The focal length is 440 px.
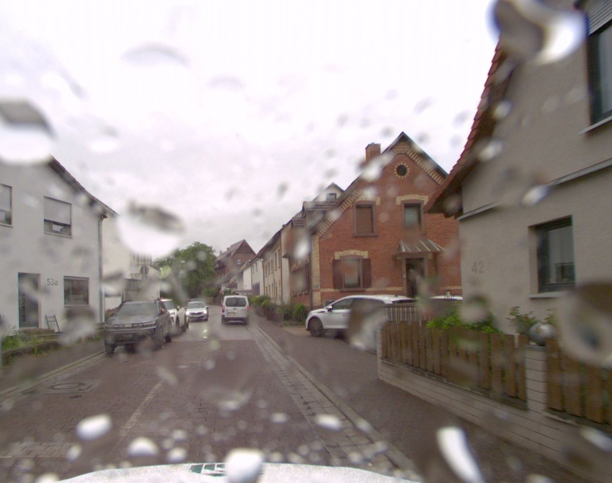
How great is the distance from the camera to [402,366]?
6.92 m

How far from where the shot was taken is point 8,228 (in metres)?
14.3

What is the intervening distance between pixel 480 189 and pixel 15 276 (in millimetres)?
14644

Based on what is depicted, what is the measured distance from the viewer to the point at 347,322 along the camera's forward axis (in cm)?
1600

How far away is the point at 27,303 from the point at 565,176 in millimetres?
16281

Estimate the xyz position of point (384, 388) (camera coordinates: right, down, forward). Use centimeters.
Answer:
(117, 230, 710)

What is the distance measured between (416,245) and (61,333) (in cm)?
1788

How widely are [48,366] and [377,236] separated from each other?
733 inches

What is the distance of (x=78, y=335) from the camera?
17048 millimetres

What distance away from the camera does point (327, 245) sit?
971 inches

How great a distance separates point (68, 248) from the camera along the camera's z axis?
17167 millimetres

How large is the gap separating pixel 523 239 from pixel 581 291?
125 cm

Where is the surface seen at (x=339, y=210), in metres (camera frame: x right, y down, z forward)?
(1.52, -1.54, 25.02)

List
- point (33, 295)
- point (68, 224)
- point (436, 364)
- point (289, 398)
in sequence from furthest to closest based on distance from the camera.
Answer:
point (68, 224), point (33, 295), point (289, 398), point (436, 364)

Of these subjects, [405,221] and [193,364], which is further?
[405,221]

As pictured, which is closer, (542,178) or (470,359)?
(470,359)

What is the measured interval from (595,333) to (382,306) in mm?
8249

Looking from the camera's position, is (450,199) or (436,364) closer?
(436,364)

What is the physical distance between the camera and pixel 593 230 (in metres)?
6.02

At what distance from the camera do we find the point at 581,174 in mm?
6173

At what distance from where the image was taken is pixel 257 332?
20.8 m

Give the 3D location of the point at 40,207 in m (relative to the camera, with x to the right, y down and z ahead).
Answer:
(-10.37, -1.38, 15.94)

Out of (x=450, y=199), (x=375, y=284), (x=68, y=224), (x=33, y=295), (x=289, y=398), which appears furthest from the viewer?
(x=375, y=284)
